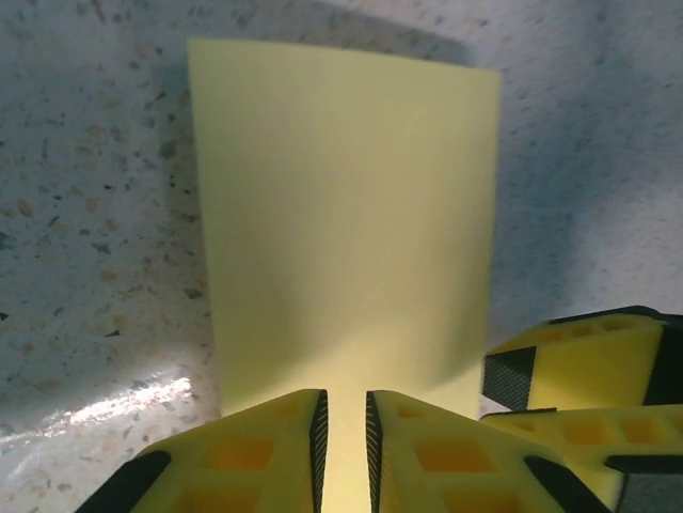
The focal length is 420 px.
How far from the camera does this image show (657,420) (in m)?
0.101

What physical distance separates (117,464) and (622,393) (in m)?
0.163

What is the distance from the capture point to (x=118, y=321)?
0.318 ft

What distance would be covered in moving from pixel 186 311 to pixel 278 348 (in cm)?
3.0

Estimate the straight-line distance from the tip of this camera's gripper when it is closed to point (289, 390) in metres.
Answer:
0.039

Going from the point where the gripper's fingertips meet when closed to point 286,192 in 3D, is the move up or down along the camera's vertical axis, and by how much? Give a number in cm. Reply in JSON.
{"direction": "up", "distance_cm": 5.1}

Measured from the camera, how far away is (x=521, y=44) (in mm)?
151

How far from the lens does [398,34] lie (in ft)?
0.397

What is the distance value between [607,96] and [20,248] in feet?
0.751

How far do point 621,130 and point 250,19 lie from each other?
0.634 ft

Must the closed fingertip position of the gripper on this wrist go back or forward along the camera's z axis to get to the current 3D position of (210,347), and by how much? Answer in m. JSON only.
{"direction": "forward", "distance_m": 0.018}

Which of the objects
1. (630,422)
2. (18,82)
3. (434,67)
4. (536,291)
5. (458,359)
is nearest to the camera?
(18,82)

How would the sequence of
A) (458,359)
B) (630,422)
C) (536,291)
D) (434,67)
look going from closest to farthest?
1. (630,422)
2. (434,67)
3. (458,359)
4. (536,291)

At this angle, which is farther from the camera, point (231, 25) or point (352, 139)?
point (352, 139)

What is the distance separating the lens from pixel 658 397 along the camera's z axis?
0.144 m

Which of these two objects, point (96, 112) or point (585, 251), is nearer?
point (96, 112)

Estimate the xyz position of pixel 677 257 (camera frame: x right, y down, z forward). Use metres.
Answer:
(0.233, 0.001, 0.285)

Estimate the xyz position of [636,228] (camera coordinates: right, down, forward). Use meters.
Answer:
(0.172, -0.016, 0.240)

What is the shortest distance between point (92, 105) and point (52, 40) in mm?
13

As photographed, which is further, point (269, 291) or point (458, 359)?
point (458, 359)

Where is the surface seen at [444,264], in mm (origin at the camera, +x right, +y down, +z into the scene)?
(38, 3, 153)

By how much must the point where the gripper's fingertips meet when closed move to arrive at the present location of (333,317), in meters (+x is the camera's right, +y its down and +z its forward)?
(-0.004, -0.015, 0.038)

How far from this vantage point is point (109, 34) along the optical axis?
3.29 inches

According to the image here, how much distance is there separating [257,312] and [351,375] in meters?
0.043

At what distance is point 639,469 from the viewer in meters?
0.088

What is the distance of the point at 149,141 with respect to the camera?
0.302 ft

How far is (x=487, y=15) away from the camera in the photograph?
0.454 feet
